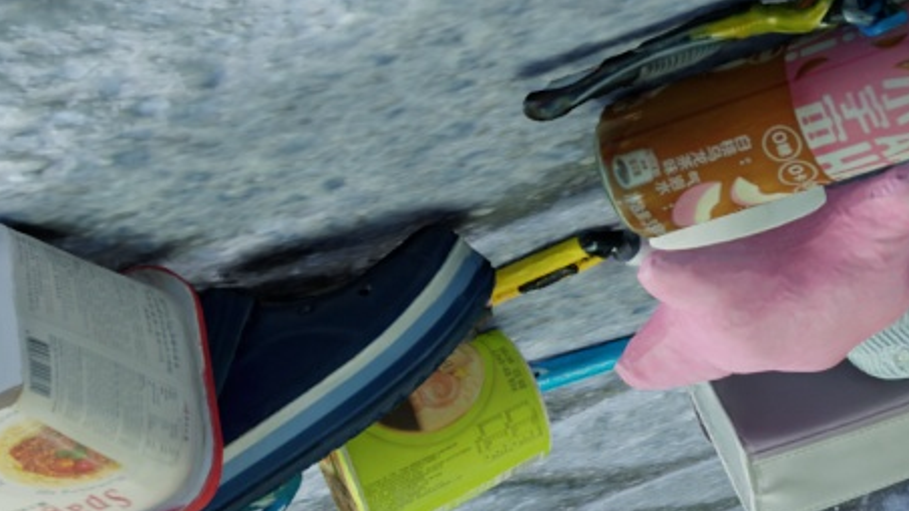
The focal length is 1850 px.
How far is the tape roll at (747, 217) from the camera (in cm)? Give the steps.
Edge pixels: (652, 249), (826, 193)
Physical span: about 8.6 cm
Span in pixels = sqrt((826 - 652)^2 + (249 - 193)^2) = 183 px
Depth = focal length * physical span / span in pixels = 1850 * 8.6 / 183 = 86.9 cm
